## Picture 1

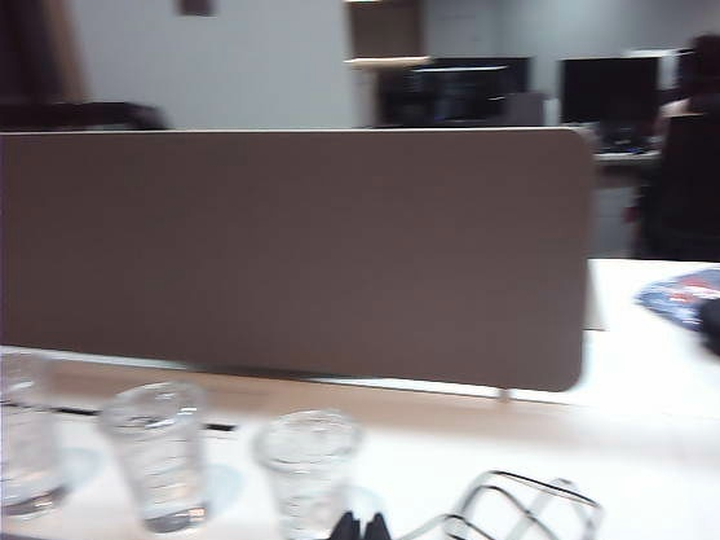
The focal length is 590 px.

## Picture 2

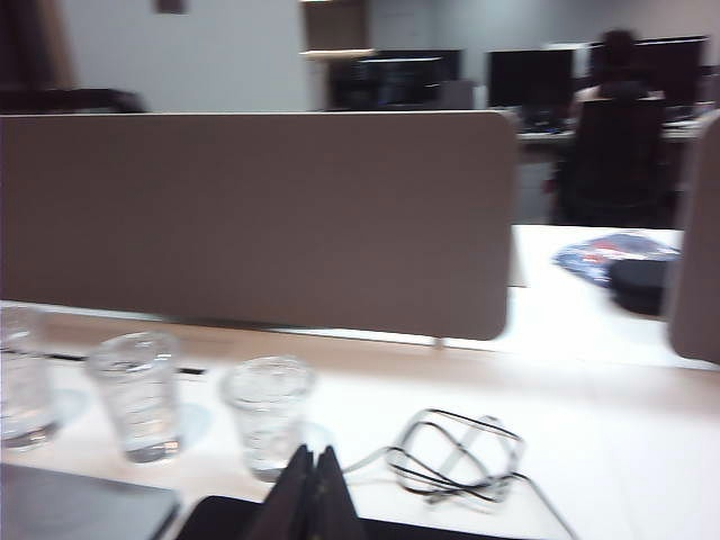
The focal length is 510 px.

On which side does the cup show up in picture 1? left
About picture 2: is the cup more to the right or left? left
